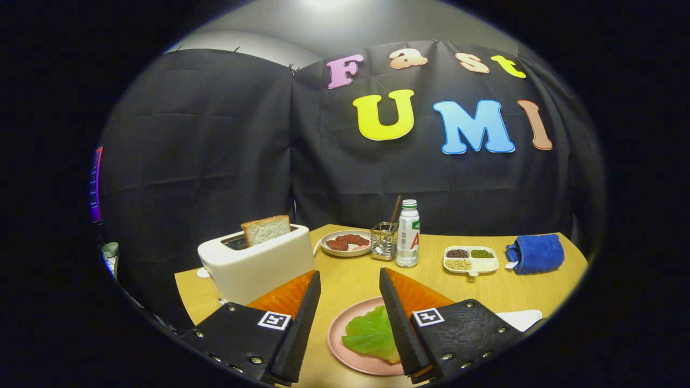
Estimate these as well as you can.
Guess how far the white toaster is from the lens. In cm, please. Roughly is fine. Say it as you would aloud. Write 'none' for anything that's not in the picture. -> Twenty centimetres.
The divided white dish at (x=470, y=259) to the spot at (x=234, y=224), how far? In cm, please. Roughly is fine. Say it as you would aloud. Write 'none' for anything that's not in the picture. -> Ninety-three centimetres.
